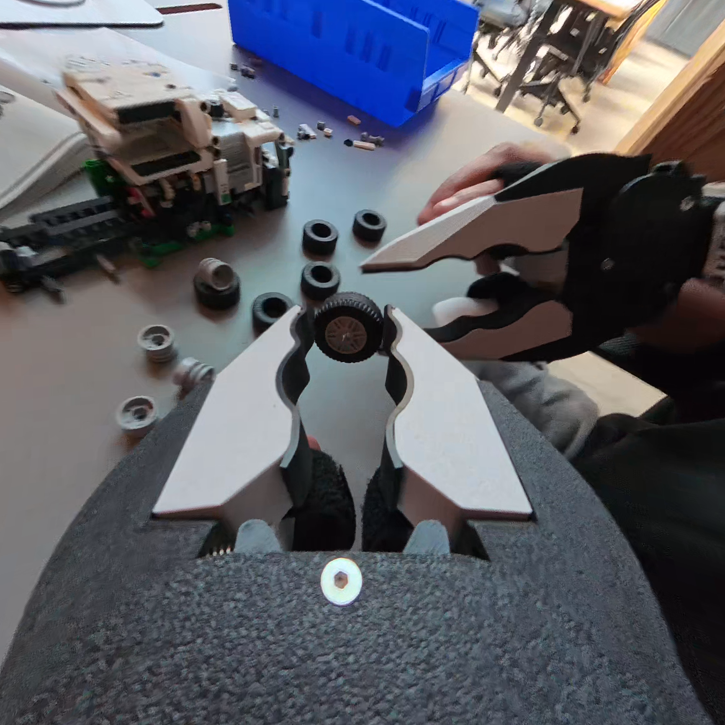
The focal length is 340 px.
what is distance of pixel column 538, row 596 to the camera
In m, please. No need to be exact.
0.05 m
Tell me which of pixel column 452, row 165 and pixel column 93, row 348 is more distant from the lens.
pixel column 452, row 165
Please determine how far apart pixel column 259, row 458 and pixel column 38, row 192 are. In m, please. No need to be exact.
0.30 m
